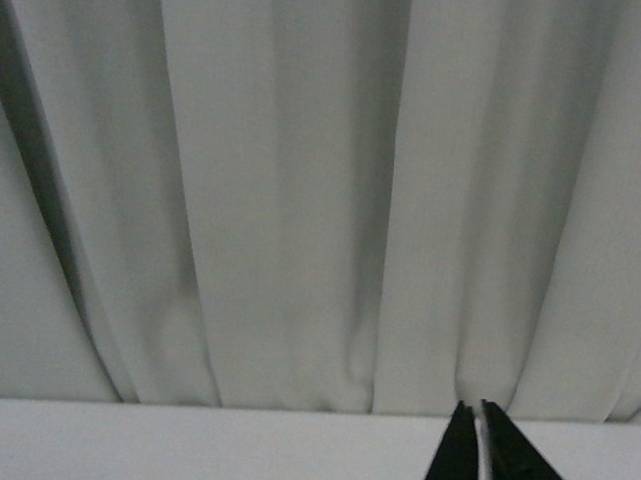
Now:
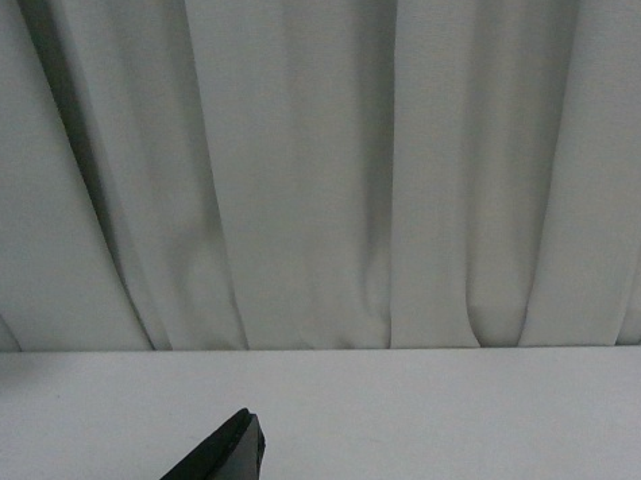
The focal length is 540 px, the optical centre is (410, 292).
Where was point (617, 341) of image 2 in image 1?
[607, 419]
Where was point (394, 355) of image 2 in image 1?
[374, 420]
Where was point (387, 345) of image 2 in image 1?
[369, 411]
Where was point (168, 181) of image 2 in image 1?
[141, 239]
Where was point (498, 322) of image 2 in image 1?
[485, 397]
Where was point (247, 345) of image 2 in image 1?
[221, 403]
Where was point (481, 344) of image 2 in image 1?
hidden
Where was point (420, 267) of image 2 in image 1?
[409, 342]
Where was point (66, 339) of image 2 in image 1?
[23, 384]
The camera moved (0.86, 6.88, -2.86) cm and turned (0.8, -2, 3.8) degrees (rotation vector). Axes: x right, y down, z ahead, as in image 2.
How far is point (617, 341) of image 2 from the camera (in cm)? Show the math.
Match in image 1: (607, 419)
Lens distortion: small
Corrected for the turn = (607, 419) rotated by (-0.8, 2, -3.8) degrees = (638, 415)
Shift in y = 415 - 341 = 74 px
Pixels from centre = 415 - 292 = 123 px
Depth = (focal length * move down - pixels from centre * move ahead) / shift = (540 * 6.88 - 123 * (-2.86)) / 74 = (3715.2 - (-351.78)) / 74 = 4066.98 / 74 = 55.0 cm
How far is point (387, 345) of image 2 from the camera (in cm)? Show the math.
Match in image 1: (369, 411)
Lens distortion: small
Corrected for the turn = (369, 411) rotated by (-0.8, 2, -3.8) degrees = (396, 421)
Shift in y = 421 - 345 = 76 px
Pixels from centre = 421 - 292 = 129 px
Depth = (focal length * move down - pixels from centre * move ahead) / shift = (540 * 6.88 - 129 * (-2.86)) / 76 = (3715.2 - (-368.94)) / 76 = 4084.14 / 76 = 53.7 cm
